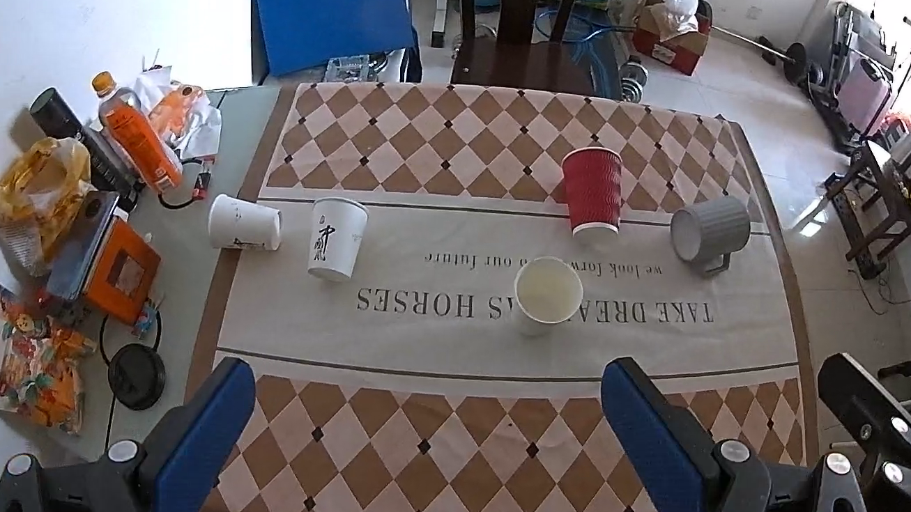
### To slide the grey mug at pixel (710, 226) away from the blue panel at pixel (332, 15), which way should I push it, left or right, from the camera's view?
right

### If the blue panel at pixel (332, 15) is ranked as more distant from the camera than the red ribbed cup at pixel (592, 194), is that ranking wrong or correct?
correct

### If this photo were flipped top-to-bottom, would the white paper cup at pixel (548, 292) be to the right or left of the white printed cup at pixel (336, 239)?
right

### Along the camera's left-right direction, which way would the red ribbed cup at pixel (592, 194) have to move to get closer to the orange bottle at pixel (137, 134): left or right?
left

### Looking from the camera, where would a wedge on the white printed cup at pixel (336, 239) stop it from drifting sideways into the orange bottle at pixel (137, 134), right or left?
left

